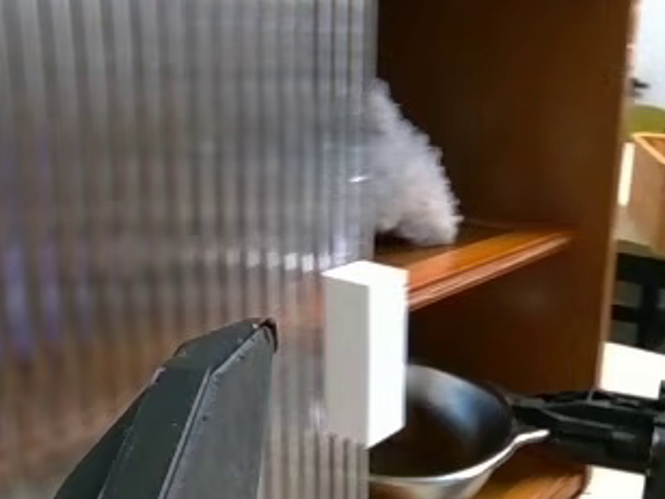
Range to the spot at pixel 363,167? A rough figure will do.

284 millimeters

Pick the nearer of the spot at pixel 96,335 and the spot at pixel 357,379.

The spot at pixel 96,335

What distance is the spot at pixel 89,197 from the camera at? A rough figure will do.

211 millimeters

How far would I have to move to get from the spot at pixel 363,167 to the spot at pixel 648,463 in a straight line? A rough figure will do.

219 millimeters

